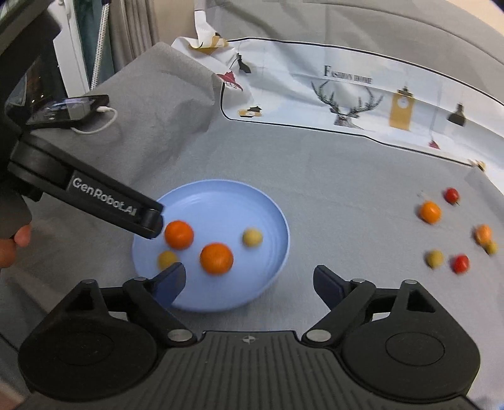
direction to move the black phone @ column 67, row 113 to reach the small yellow-green fruit @ column 252, row 237, left or right: right
If the light blue plate @ column 219, row 209 were picked up and set down at the black phone @ column 67, row 113, it would have traveled across the image to the left.
Along the image's vertical axis, the black phone @ column 67, row 113 is displaced from the orange fruit @ column 216, row 258 in this direction: up.
Vertical direction in the photo, the black phone @ column 67, row 113 to the small yellow-green fruit @ column 252, row 237: down.
